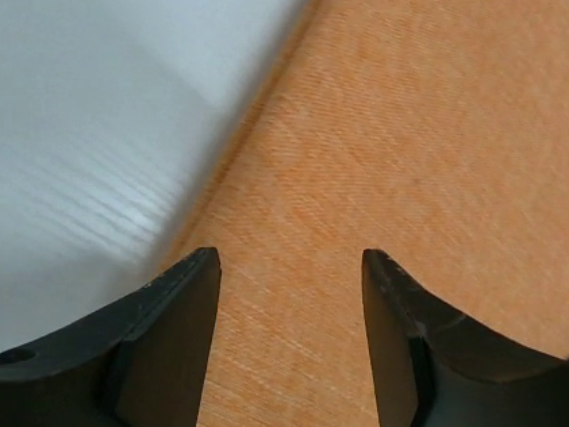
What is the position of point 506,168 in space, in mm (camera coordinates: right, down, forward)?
(125, -26, 290)

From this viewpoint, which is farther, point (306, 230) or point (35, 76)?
point (306, 230)

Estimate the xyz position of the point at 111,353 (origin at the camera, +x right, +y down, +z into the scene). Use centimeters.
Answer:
(-2.5, 2.0, 7.9)

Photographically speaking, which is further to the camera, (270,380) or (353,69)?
(353,69)

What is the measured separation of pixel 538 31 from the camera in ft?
1.019

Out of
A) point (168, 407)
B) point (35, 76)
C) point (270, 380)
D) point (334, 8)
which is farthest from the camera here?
point (334, 8)

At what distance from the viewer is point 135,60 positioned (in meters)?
0.190

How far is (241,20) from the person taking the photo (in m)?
0.213

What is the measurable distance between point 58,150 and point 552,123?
280 millimetres

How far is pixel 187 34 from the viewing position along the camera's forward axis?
200mm

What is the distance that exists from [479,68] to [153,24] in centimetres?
17.6

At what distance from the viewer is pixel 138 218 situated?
0.189m

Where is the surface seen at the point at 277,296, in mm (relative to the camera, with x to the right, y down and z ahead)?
(-2, 31, 202)

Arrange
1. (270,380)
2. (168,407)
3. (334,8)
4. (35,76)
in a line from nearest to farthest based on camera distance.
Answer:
(168,407)
(35,76)
(270,380)
(334,8)

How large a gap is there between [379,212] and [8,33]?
15.6 centimetres

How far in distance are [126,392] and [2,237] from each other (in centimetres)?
11.1

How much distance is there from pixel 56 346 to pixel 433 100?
221 mm

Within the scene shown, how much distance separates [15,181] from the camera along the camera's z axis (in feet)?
0.556

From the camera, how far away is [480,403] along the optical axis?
0.054 metres

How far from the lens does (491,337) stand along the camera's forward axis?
0.084 metres

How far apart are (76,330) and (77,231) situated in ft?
0.313

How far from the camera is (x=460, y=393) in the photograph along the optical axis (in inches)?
2.37

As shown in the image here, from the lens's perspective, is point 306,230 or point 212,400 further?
point 306,230
